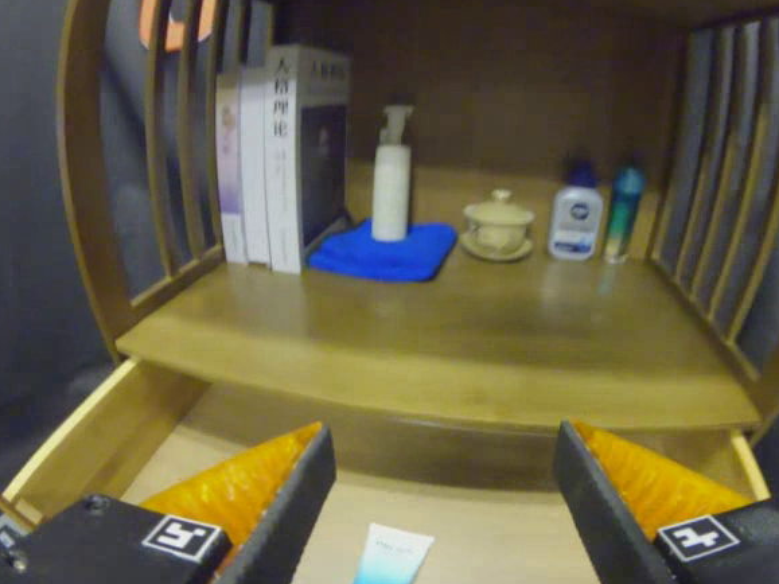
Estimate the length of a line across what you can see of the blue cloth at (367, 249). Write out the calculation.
Real size ≈ 14.9 cm
Opposite edges: (318, 248), (448, 253)
Apparent size = √((448 − 318)² + (253 − 248)²) = 130 px
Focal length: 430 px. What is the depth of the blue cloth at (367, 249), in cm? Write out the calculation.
Depth = focal length × real size ÷ apparent size = 430 × 14.9 ÷ 130 = 49.3 cm
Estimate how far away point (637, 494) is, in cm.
9.1
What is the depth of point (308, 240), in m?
0.465
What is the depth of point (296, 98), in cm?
37.3
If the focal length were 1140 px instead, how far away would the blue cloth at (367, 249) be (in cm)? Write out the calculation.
Depth = focal length × real size ÷ apparent size = 1140 × 14.9 ÷ 130 = 130.7 cm
